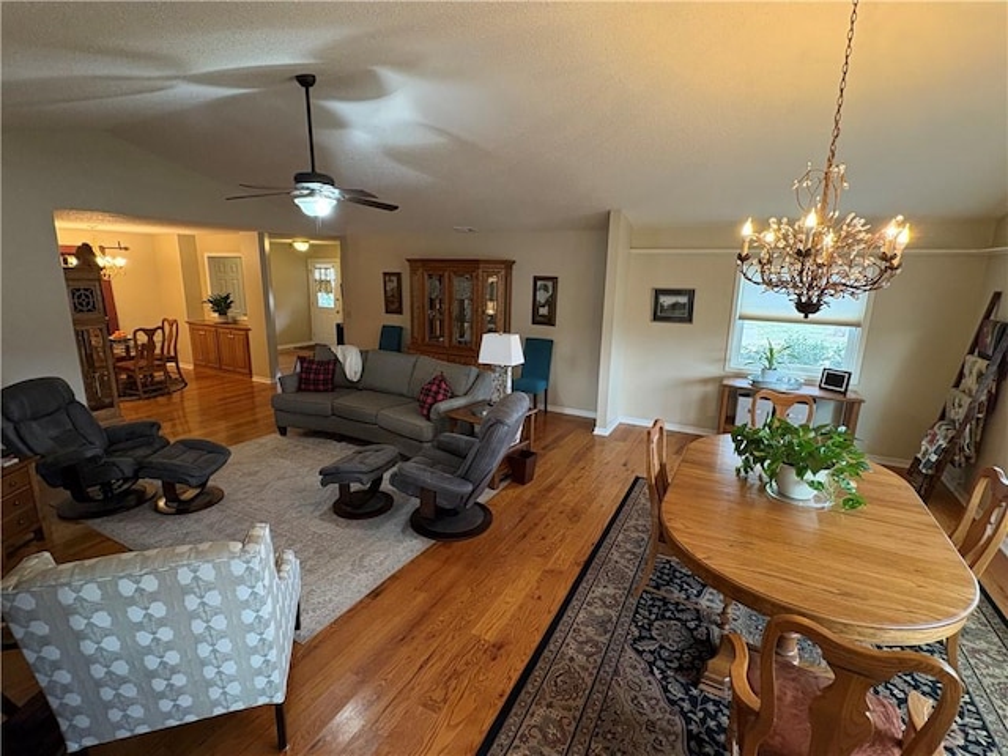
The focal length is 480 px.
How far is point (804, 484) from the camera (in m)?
2.195
